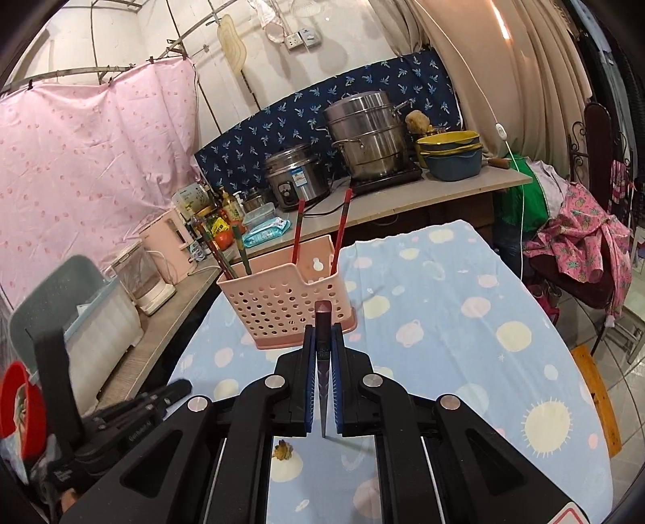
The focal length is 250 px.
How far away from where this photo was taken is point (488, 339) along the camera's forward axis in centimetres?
27.2

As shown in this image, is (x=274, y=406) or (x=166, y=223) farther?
(x=166, y=223)

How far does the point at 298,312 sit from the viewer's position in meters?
0.38

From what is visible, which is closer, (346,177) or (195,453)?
(195,453)

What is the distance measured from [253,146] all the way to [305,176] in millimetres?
459

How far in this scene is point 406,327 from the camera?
0.35 meters

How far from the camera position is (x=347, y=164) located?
2.976 feet

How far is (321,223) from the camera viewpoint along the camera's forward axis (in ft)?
2.63

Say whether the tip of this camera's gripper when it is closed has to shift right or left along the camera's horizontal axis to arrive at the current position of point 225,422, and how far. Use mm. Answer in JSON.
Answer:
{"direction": "left", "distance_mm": 32}

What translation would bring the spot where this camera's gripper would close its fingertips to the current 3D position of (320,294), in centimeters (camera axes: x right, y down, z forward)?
(-0.7, -0.2, 23.5)

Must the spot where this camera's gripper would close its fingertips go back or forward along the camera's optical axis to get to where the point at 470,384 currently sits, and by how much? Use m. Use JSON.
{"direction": "forward", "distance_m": 0.107}

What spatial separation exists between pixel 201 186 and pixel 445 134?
1.32 meters

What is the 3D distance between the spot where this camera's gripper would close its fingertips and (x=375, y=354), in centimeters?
23.3

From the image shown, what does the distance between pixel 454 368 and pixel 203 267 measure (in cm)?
83.2

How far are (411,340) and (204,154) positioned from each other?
1458 millimetres

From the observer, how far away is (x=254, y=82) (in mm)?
1068

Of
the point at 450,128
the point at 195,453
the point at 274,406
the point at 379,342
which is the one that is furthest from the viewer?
the point at 450,128

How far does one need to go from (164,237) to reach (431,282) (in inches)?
33.30

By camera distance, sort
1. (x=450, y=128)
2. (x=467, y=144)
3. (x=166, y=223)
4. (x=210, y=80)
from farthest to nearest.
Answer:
(x=210, y=80) > (x=450, y=128) > (x=166, y=223) > (x=467, y=144)

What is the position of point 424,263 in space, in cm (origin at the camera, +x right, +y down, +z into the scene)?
(20.0, -1.6, 47.0)

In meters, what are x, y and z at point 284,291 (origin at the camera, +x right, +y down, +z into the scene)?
(-0.057, 0.029, 0.359)

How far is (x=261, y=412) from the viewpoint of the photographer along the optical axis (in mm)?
61

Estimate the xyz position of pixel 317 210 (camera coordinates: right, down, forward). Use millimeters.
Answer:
(-26, -232, 943)

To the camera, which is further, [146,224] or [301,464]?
[146,224]

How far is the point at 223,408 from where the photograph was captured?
0.07 metres

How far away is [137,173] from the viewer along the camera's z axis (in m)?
0.86

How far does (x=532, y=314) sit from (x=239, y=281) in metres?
0.44
